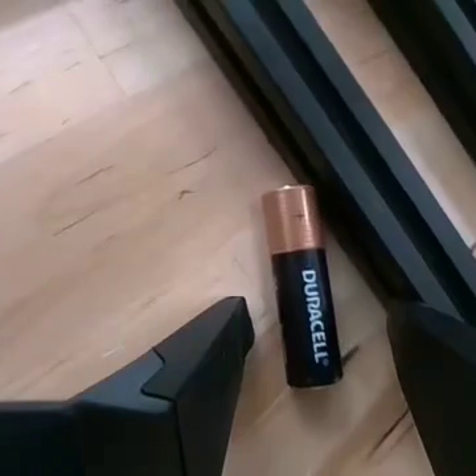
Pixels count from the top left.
Operator: Looking at the image, how far left or right of the fingertips is the frame rail @ (381, 198)?
Robot: Estimate: 1.4 cm right.
Operator: How far should the fingers shift up or down, in the wrist frame, to be in line with the battery @ (302, 304)?
Robot: Looks like 0.5 cm up.
Operator: The gripper needs to line up with the battery @ (302, 304); what side-to-side move does that take?
Robot: Best guess: 0.6 cm left.
